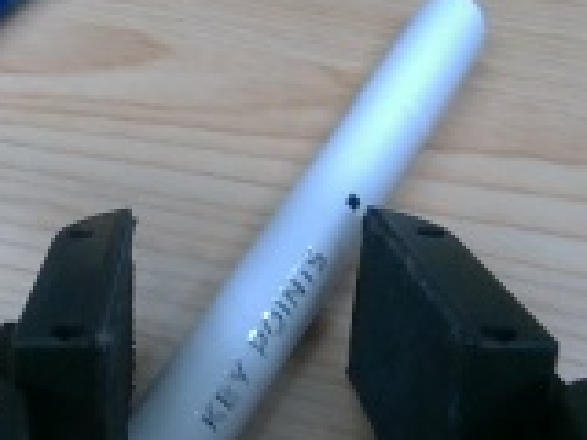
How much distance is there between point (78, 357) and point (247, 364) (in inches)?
1.56

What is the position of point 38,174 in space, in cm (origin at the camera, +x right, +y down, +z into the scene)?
(-4.1, -0.7, 12.4)

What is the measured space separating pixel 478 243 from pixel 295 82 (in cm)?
4.1

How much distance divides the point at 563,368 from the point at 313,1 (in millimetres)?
77

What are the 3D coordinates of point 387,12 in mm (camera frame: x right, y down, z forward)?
(16, -38, 151)

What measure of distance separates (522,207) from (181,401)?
0.209 ft

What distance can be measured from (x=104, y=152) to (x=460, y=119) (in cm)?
5.9

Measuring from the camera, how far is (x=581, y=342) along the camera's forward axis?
0.119m

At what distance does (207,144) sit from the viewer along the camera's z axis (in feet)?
0.428

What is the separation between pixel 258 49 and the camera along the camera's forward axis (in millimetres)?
143

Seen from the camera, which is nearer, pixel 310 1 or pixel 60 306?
pixel 60 306

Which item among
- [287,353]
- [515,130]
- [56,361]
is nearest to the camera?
[56,361]

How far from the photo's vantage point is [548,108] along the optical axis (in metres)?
0.142

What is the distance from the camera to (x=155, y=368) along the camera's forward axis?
0.109 metres

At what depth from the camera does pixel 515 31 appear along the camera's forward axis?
0.151 meters

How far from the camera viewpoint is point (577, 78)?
146 millimetres

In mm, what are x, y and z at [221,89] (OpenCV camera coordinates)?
(-13, -22, 137)

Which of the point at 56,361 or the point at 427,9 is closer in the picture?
the point at 56,361

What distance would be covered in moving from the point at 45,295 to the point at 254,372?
38 millimetres

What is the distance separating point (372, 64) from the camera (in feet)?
0.471

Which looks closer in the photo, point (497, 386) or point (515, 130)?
point (497, 386)

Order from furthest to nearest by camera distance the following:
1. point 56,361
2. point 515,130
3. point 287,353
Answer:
point 515,130 → point 287,353 → point 56,361

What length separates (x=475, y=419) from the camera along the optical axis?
0.239 ft
